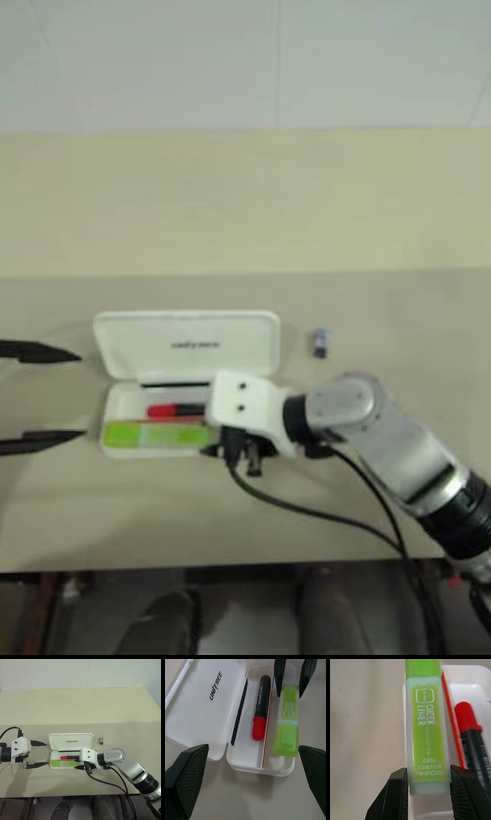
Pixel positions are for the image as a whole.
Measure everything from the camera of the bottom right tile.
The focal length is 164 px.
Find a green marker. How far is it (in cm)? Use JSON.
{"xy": [427, 730], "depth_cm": 9.4}
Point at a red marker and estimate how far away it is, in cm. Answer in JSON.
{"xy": [471, 738], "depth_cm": 13.7}
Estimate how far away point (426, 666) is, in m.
0.107
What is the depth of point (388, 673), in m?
0.173
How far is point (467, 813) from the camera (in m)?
0.067
